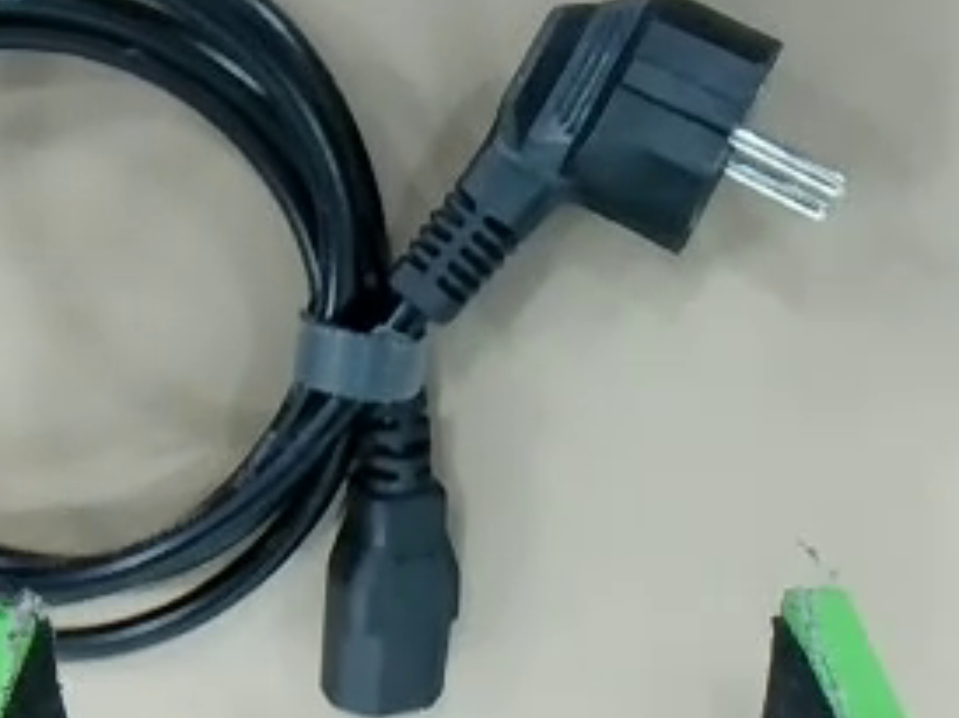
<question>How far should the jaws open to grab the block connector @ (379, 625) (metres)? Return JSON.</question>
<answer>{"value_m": 0.021}</answer>
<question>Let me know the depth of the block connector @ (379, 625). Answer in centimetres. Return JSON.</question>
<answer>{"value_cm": 21.3}</answer>
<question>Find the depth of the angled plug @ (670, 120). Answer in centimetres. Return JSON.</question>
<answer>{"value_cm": 18.2}</answer>
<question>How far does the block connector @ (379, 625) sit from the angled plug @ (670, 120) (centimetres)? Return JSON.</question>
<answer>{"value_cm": 9.8}</answer>
